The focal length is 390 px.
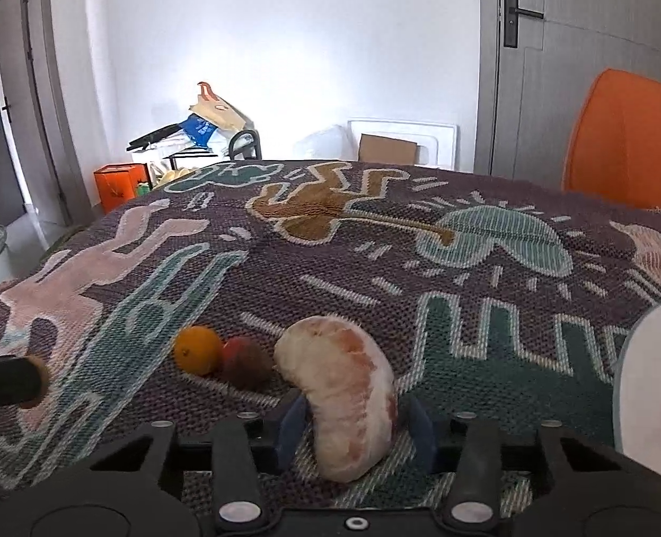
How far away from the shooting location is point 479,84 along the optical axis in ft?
4.390

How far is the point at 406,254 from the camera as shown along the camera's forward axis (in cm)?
26.9

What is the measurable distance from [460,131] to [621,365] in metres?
1.530

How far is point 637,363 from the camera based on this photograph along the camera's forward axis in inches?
4.79

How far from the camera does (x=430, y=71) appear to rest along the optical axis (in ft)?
4.576

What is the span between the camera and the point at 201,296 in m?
0.239

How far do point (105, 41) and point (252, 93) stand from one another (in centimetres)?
117.7

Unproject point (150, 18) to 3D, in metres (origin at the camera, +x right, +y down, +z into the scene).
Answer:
(-0.995, -1.383, 1.681)

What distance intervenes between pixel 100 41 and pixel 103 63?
0.159 meters

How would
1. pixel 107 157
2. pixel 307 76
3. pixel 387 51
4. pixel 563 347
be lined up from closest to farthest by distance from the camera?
pixel 563 347, pixel 387 51, pixel 307 76, pixel 107 157

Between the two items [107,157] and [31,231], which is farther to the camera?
[31,231]

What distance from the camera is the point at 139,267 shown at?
0.283m

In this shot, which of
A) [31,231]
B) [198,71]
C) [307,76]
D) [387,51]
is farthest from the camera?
[31,231]

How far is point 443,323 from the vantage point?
0.200 metres

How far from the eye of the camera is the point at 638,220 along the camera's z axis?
30.0cm

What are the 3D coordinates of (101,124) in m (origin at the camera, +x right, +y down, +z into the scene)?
(-1.544, -0.991, 2.218)

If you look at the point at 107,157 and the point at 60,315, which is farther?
the point at 107,157

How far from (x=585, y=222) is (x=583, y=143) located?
289 mm

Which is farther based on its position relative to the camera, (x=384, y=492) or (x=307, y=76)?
(x=307, y=76)

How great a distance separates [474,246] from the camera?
270 mm

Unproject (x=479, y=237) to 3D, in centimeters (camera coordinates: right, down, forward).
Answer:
(10.9, -2.4, 27.6)

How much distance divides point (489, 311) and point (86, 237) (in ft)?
1.232

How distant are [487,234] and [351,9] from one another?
1503 mm
